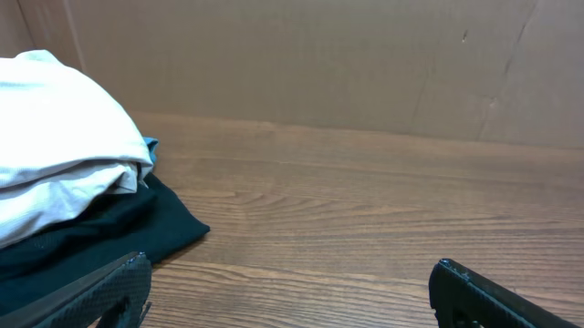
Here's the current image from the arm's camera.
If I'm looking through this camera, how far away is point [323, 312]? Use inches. 10.3 in.
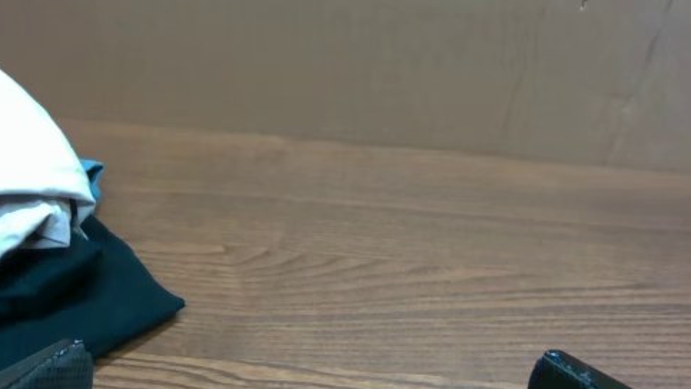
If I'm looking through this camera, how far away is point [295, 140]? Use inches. 23.8 in.
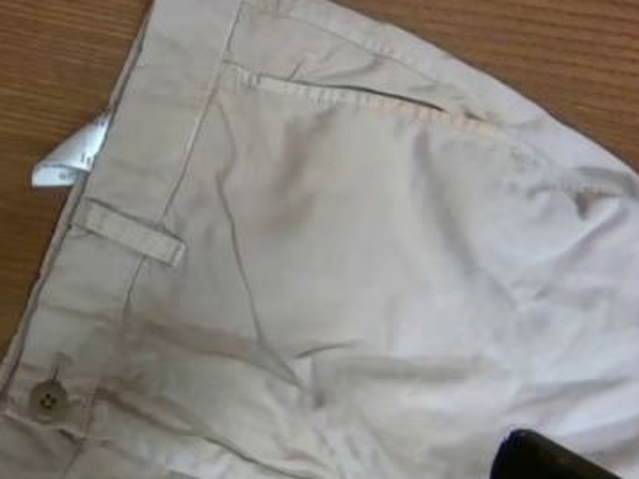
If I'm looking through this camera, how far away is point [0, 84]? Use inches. 10.3 in.
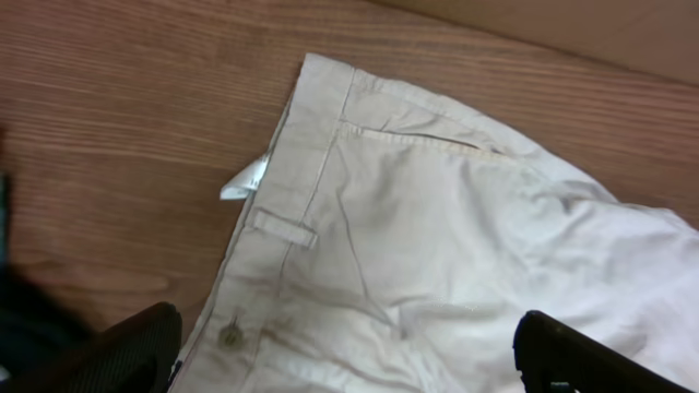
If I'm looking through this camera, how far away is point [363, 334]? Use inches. 10.8 in.
